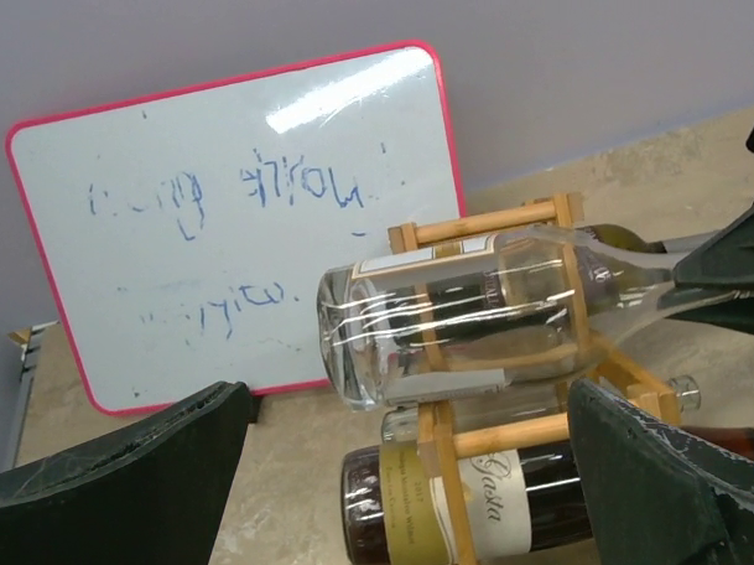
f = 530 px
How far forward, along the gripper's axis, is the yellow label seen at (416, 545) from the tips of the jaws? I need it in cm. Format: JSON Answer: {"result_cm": 1.6}
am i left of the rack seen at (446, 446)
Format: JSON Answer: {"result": true}
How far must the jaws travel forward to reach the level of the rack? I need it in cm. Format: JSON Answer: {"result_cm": 4.1}
